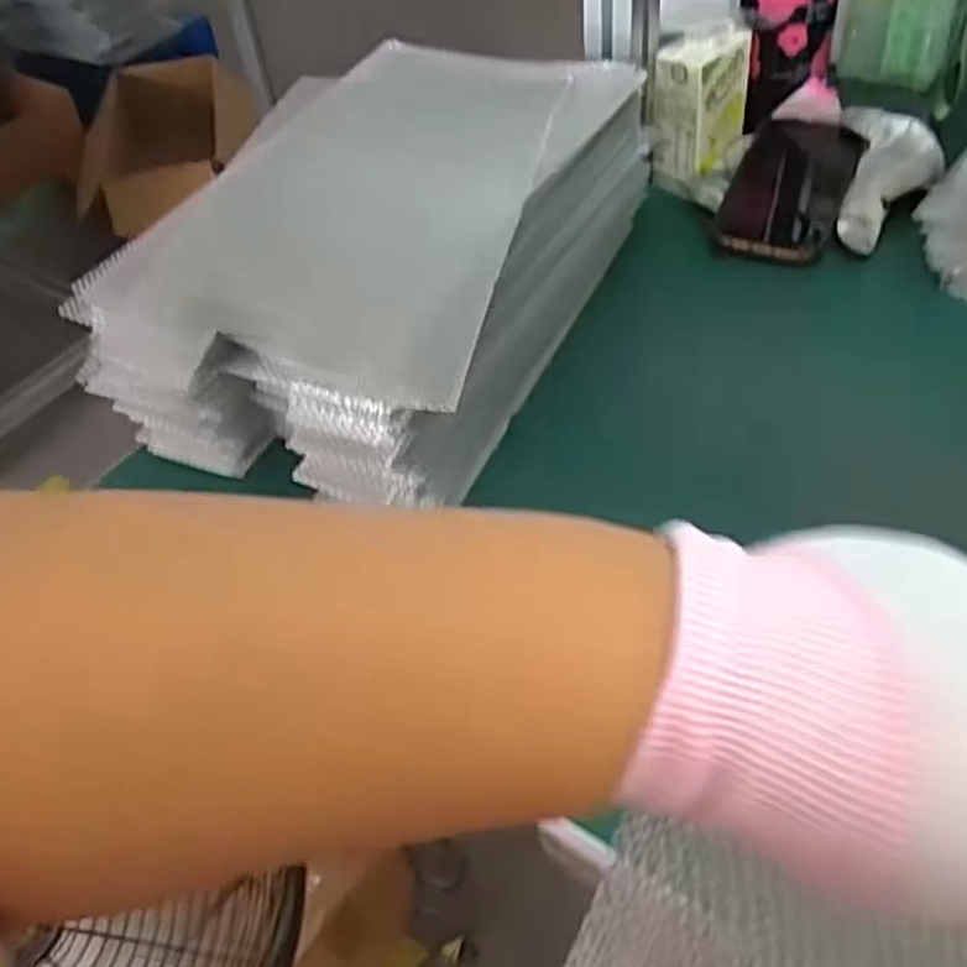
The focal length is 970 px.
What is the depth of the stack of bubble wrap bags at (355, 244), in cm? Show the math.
Edge pixels: (77, 281), (604, 278)
Real span ≈ 34.7 cm
Span in the image = √((604 - 77)² + (281 - 278)²) = 527 px
Depth = focal length × real span / span in the image = 970 × 34.7 / 527 = 63.9 cm
